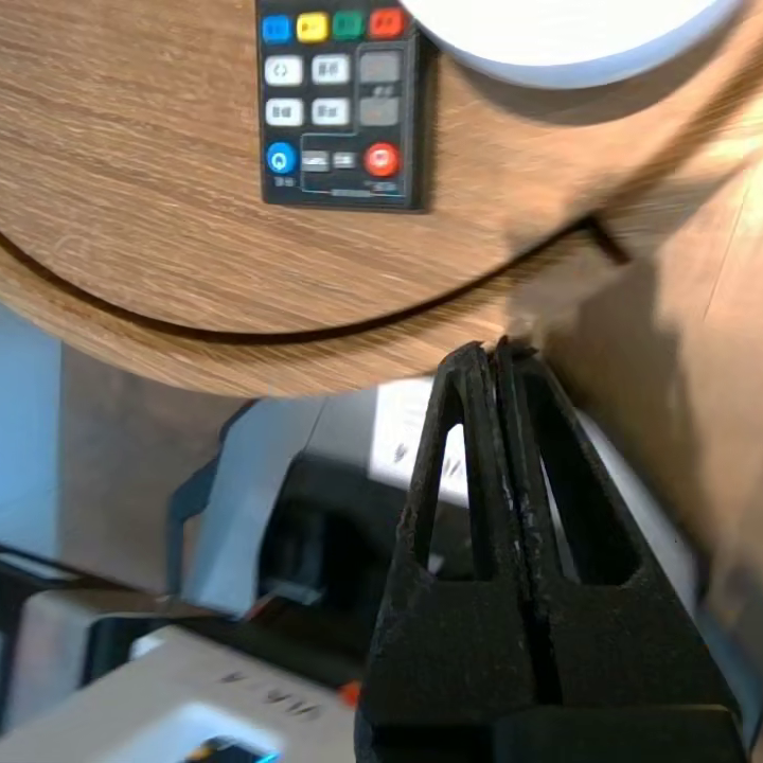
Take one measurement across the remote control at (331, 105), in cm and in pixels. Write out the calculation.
Real size ≈ 4.4 cm
Edges: (261, 105), (423, 105)
Size in the image = 423 − 261 = 162 px
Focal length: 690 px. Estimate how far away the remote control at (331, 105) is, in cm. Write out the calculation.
Depth = focal length × real size / size in the image = 690 × 4.4 / 162 = 18.7 cm
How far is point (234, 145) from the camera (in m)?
0.208
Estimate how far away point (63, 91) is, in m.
0.227
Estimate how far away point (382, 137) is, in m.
0.176
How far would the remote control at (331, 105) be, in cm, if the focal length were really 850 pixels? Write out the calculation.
Depth = focal length × real size / size in the image = 850 × 4.4 / 162 = 23.1 cm
